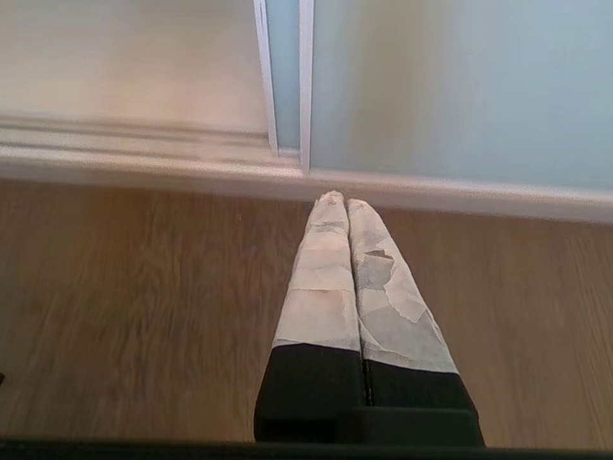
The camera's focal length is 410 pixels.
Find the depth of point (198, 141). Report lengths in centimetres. It's roughly 79.7 cm from the lens.
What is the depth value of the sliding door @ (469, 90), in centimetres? It's about 56.4 cm away.
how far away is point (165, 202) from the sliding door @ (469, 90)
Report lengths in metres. Best guess: 0.581 m.
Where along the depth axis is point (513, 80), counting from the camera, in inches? Around 21.4 in.
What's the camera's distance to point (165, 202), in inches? I'd say 32.2 in.
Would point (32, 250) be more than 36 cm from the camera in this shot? yep
